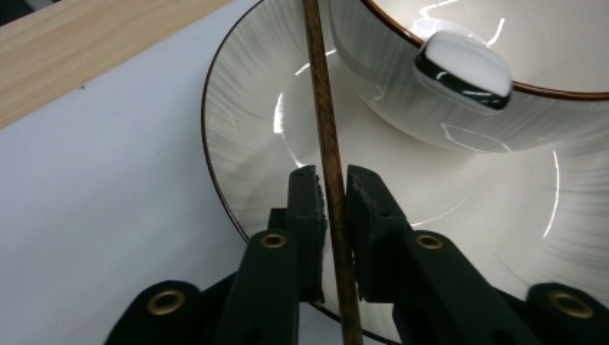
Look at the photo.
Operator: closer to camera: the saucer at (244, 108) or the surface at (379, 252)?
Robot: The surface at (379, 252)
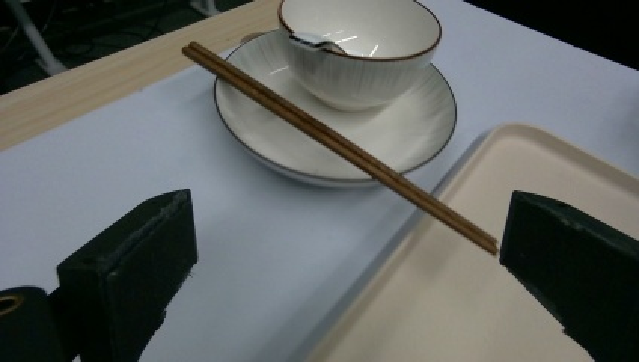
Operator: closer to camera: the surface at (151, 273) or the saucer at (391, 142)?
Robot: The surface at (151, 273)
